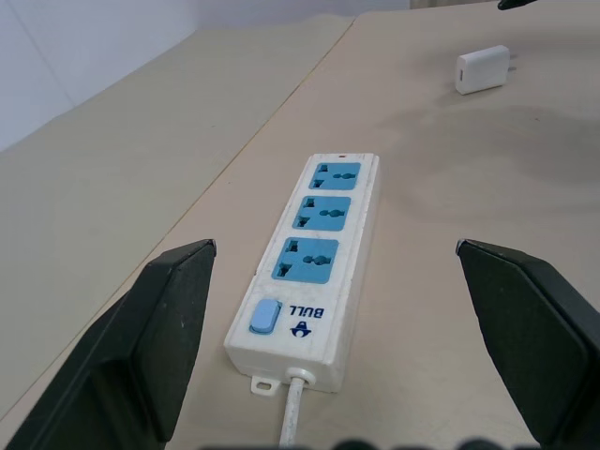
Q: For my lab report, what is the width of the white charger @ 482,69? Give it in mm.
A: 55
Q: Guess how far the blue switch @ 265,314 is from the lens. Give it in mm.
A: 190
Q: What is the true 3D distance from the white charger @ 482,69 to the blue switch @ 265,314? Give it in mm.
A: 351
